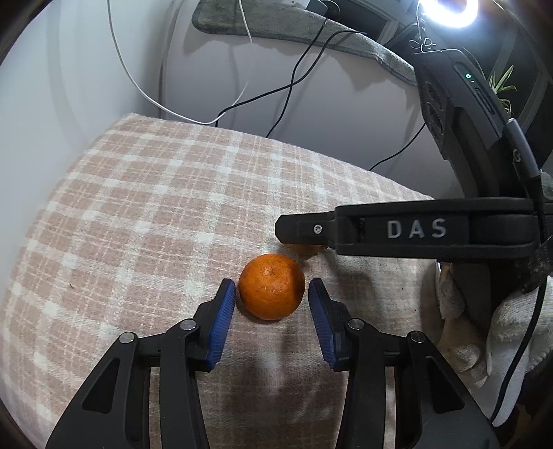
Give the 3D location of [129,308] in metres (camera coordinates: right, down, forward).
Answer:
(-0.085, 0.047, 0.099)

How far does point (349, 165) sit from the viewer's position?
11.01 inches

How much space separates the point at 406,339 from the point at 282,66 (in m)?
0.40

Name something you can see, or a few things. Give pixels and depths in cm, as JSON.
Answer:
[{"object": "mandarin", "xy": [272, 286], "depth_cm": 10.8}, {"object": "checked cloth", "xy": [156, 207], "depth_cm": 14.5}]

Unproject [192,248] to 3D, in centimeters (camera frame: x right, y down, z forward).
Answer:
(-5.4, 1.3, 13.7)

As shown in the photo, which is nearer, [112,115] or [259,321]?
[259,321]

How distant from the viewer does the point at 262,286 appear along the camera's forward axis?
4.24 inches

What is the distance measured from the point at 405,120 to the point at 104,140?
525 millimetres

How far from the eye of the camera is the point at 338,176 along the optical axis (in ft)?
0.80

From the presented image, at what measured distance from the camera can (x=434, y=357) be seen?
5.0 cm

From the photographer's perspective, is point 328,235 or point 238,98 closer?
point 328,235

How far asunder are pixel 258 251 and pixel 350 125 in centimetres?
36.3

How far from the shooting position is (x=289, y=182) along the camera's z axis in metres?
0.21

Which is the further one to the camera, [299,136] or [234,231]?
[299,136]

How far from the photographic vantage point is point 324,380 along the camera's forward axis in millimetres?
107

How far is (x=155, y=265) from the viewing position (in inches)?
4.77

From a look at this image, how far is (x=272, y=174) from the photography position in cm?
20.7
